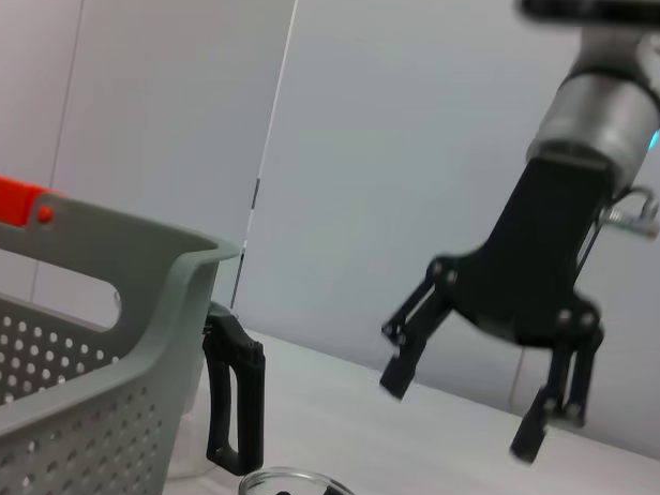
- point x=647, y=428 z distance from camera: 0.79 m
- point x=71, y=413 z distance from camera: 0.20 m
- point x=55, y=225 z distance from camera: 0.35 m
